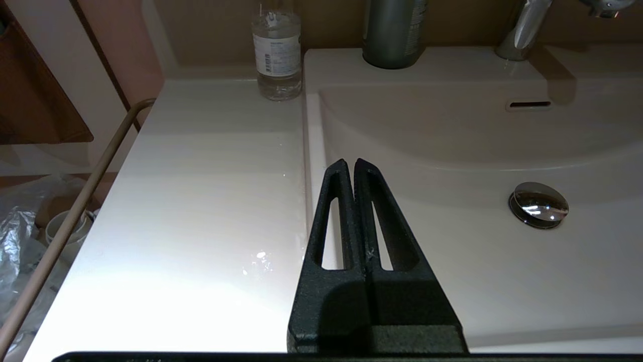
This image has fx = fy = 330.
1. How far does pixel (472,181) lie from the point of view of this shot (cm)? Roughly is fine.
approximately 47 cm
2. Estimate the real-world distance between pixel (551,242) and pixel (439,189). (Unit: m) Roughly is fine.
approximately 0.15 m
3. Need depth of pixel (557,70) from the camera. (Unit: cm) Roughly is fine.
approximately 45 cm
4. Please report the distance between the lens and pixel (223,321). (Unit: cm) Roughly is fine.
approximately 28 cm
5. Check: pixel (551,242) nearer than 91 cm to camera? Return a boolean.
true
